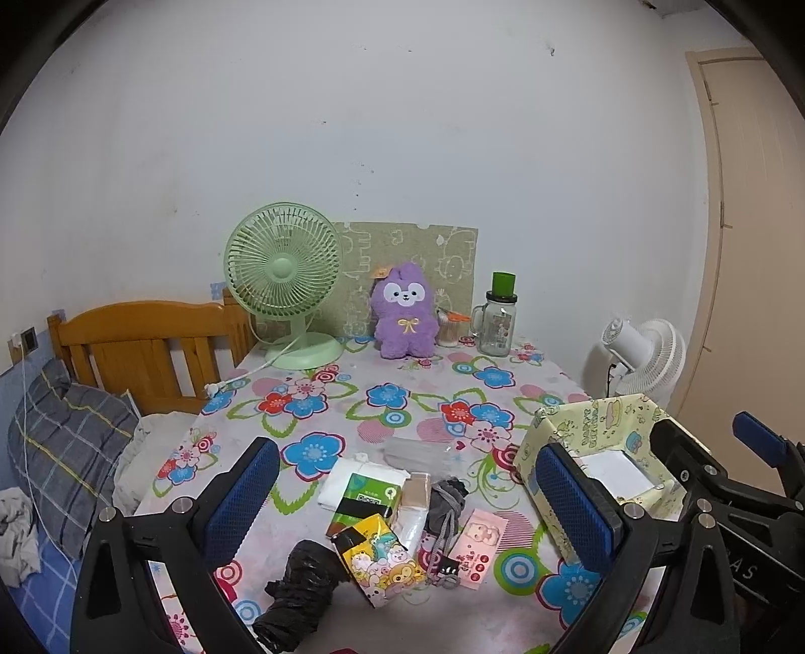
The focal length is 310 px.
Set the gripper width for the purple plush @ 401,301: how wide is it, in cm? Answer in a sentence.
I'd say 12.6 cm.
I'd like to know which is nearer the camera: the pink card pack @ 476,546 or the green desk fan @ 283,250. Tell me briefly.
Should be the pink card pack.
